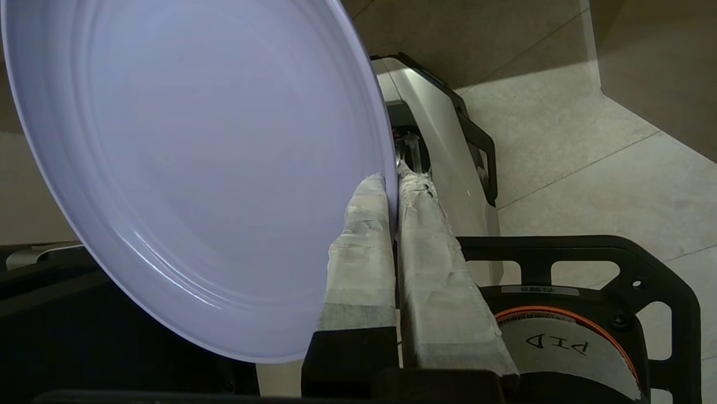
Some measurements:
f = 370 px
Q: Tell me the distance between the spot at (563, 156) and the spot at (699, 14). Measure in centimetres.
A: 64.4 cm
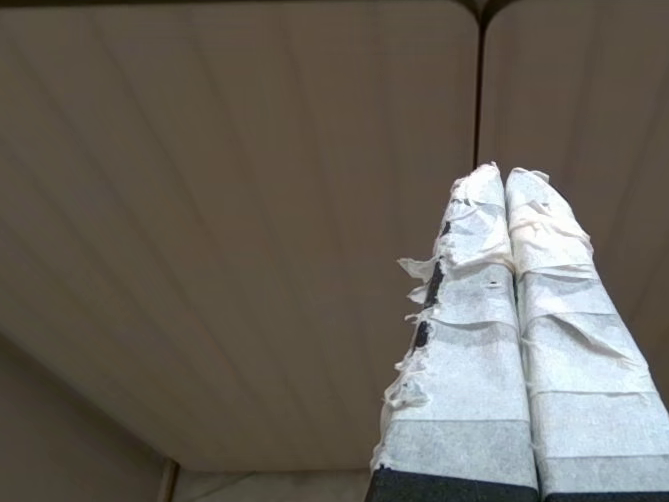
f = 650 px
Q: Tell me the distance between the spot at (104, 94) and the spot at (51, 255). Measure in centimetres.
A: 19.8 cm
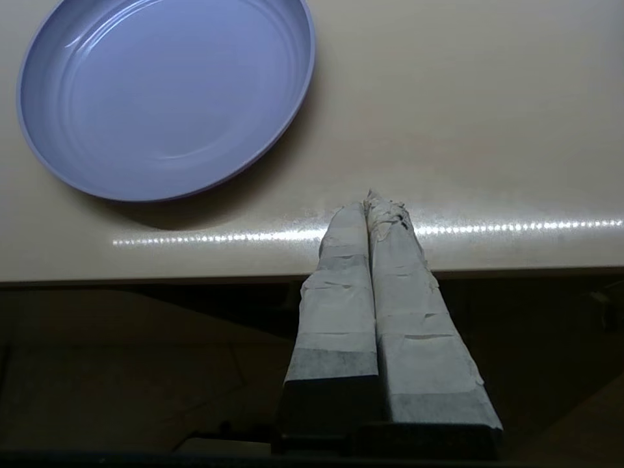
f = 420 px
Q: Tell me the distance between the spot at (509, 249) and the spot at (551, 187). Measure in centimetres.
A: 4.7 cm
